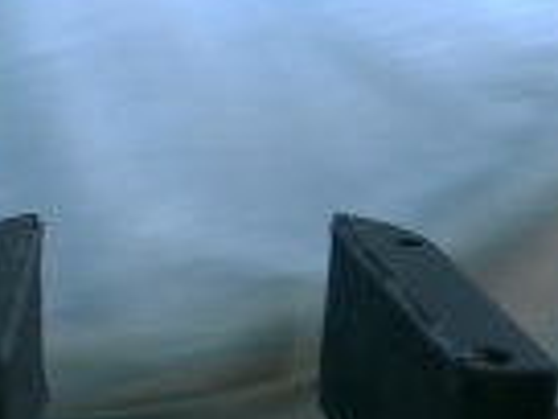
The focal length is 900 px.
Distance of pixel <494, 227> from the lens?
14.8 cm
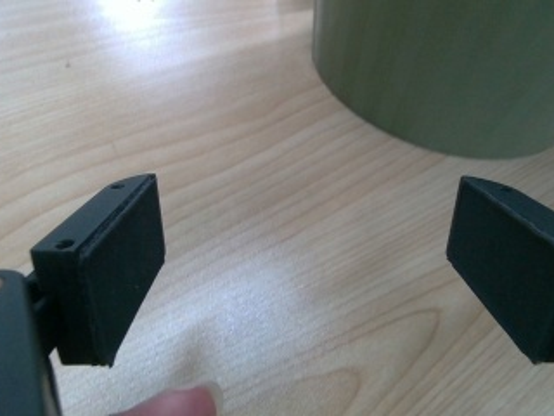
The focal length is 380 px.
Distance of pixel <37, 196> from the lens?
15.8 cm
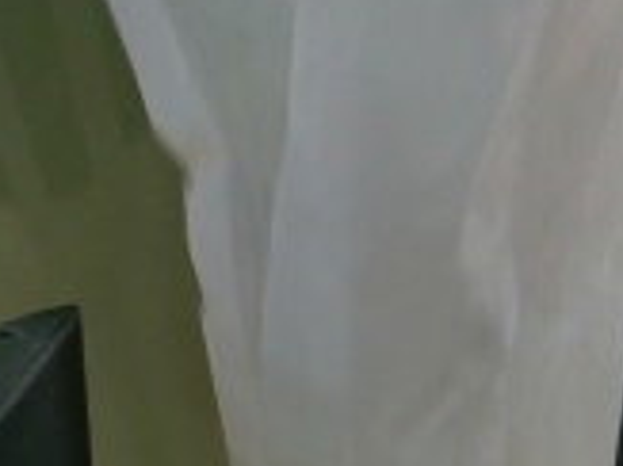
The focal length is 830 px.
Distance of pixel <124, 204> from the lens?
17.8 cm
